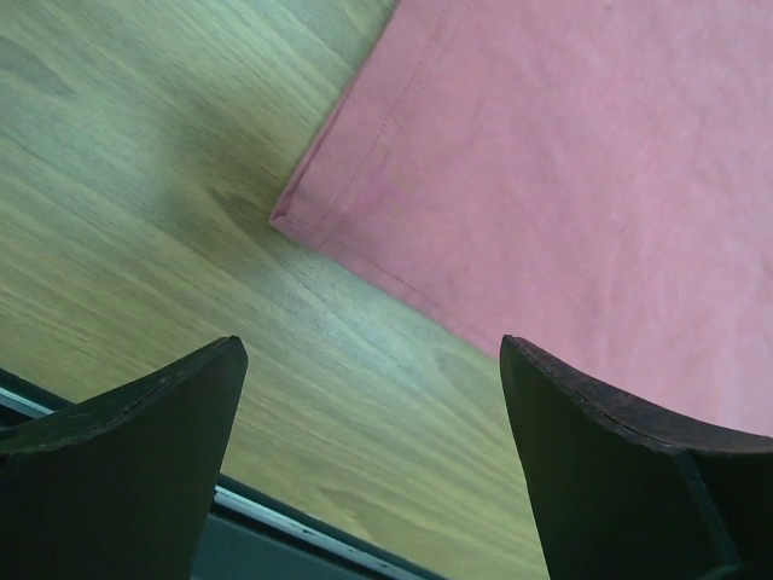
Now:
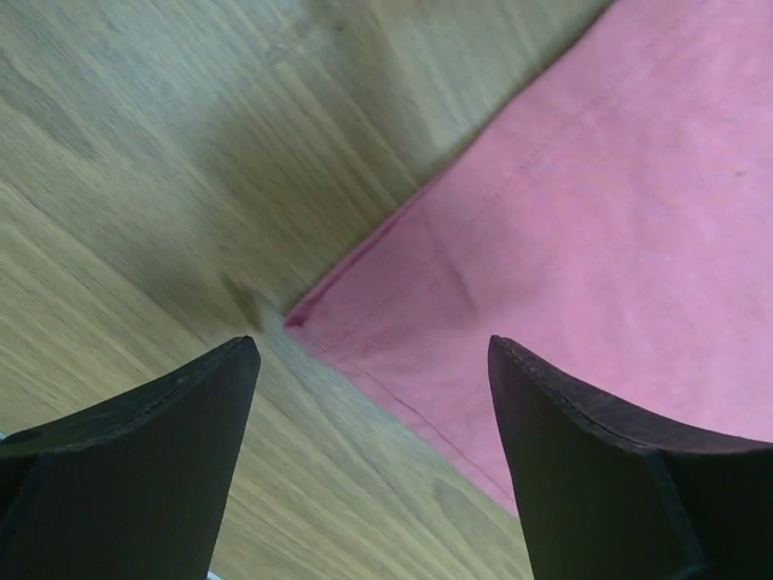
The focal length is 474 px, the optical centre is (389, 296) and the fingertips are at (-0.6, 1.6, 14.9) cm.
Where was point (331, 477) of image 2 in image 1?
[343, 367]
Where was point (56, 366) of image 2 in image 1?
[79, 308]
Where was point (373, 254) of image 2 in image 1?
[331, 139]
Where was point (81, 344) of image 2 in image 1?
[98, 282]
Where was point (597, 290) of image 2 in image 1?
[523, 134]
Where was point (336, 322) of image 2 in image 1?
[313, 207]
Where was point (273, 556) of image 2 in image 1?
[312, 462]
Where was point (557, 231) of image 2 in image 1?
[477, 86]
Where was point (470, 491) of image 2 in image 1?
[467, 352]
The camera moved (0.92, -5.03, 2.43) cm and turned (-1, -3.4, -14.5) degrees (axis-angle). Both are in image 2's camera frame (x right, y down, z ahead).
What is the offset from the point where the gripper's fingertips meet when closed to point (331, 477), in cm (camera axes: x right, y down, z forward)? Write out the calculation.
In image 1: (343, 367)
Lens distortion: small
Corrected for the turn = (343, 367) rotated by (1, 3.4, 14.5) degrees = (356, 348)
Shift in y = 348 − 477 = -129 px
Pixels from centre = 348 − 296 = 52 px
Depth = (focal length × move down − pixels from centre × move ahead) ÷ shift = (474 × (-5.03) − 52 × 2.43) ÷ (-129) = (-2384.22 − 126.36) ÷ (-129) = -2510.58 ÷ (-129) = 19.5 cm
Right of the camera = (x − centre x) × depth ÷ focal length = (331 − 389) × 19.5 ÷ 474 = -2.4 cm
Down from the camera = (y − centre y) × depth ÷ focal length = (477 − 296) × 19.5 ÷ 474 = 7.4 cm
From the fingertips = (right, down, depth) − fingertips = (-2.4, 7.4, 19.5) − (-0.6, 1.6, 14.9) = (-1.8, 5.8, 4.6) cm
Between the fingers? no
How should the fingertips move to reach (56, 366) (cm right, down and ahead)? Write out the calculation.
In image 1: (79, 308)
Lens distortion: small
Corrected for the turn = (79, 308) rotated by (1, 3.4, 14.5) degrees = (125, 228)
Shift in y = 228 − 366 = -138 px
Pixels from centre = 228 − 296 = -68 px
Depth = (focal length × move down − pixels from centre × move ahead) ÷ shift = (474 × (-5.03) − (-68) × 2.43) ÷ (-138) = (-2384.22 − (-165.24)) ÷ (-138) = -2218.98 ÷ (-138) = 16.1 cm
Right of the camera ≈ -11.5 cm
Down from the camera ≈ 2.4 cm
From the fingertips = (right, down, depth) − fingertips = (-11.5, 2.4, 16.1) − (-0.6, 1.6, 14.9) = (-10.9, 0.8, 1.2) cm
Between the fingers? no
